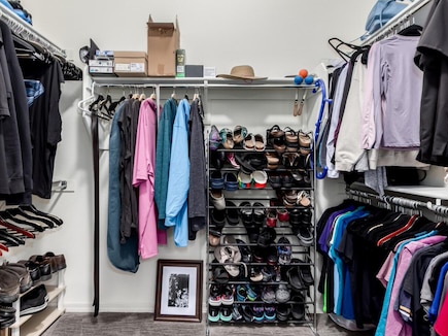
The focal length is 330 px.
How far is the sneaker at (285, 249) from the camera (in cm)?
247.3
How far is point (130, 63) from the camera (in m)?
2.391
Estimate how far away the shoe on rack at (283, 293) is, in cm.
242.6
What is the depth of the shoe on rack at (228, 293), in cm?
244.5
